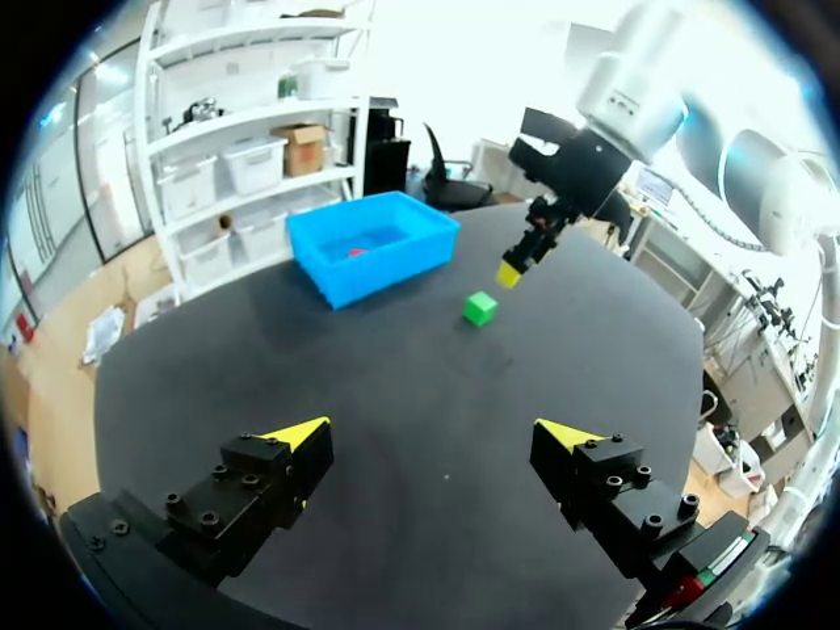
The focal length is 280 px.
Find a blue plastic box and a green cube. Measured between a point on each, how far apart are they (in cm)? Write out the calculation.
Blue plastic box: pixel (410, 230), depth ≈ 50.0 cm
Green cube: pixel (479, 307), depth ≈ 35.3 cm
Gap across the image ≈ 18.4 cm
Depth gap = 50.0 − 35.3 = 14.7 cm
Distance = √(gap across the image² + depth gap²) = √(18.4² + 14.7²) = 23.6 cm
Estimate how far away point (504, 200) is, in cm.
281.9
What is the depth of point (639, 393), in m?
0.32
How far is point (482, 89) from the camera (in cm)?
196.0
